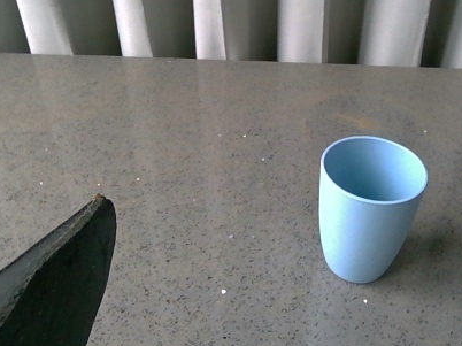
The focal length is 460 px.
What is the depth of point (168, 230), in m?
0.42
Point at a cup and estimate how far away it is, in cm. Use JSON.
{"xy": [372, 177], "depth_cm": 38.2}
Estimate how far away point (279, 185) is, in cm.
47.4
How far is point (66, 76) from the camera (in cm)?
68.7
